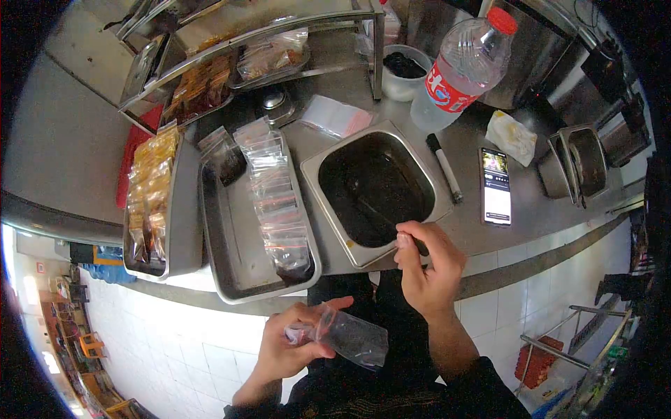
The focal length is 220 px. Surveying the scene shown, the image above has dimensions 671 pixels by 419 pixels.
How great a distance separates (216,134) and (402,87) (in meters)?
0.389

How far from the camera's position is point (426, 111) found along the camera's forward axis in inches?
14.89

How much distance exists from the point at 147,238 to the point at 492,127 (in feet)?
2.585

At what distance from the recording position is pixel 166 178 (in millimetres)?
316

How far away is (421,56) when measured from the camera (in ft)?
1.177

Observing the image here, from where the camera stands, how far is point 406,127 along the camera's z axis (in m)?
0.445

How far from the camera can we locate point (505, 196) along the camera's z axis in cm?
34.7

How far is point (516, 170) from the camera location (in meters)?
0.352

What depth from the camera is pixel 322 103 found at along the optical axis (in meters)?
0.431

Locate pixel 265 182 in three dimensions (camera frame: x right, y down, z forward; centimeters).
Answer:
(-11.6, -4.3, 36.6)

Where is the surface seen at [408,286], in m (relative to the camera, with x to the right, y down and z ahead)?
(0.087, 0.091, 0.224)

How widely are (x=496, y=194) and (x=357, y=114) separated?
0.342 m

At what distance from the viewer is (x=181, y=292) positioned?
1.393 metres

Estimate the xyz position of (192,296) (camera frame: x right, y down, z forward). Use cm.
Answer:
(-116.7, 74.8, 140.4)

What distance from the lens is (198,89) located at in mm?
401
